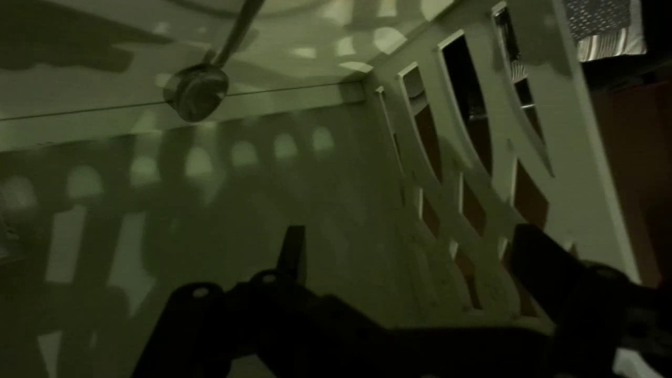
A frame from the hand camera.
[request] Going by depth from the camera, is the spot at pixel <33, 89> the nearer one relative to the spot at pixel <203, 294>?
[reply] no
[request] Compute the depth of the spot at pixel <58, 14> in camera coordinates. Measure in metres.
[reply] 0.190m
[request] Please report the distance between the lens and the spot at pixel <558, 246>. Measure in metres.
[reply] 0.132m
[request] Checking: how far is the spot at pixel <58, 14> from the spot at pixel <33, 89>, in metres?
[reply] 0.095m
